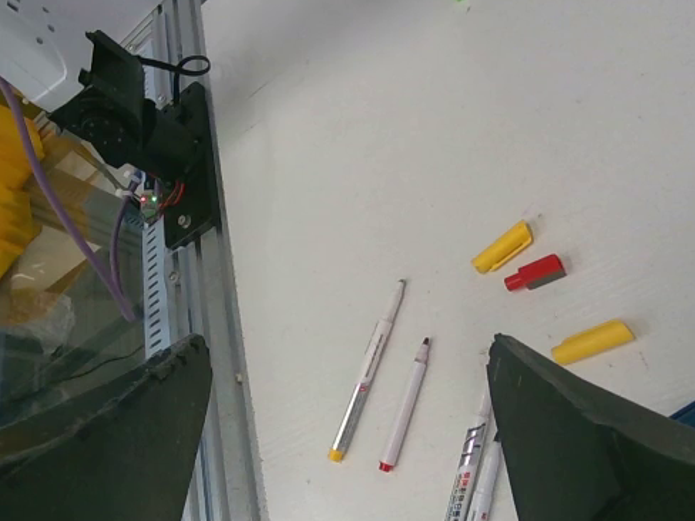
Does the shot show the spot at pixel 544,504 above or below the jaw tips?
below

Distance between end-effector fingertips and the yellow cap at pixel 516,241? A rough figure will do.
22 centimetres

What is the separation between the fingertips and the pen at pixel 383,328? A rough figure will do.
23 centimetres

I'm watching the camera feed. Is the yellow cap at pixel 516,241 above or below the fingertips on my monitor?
above

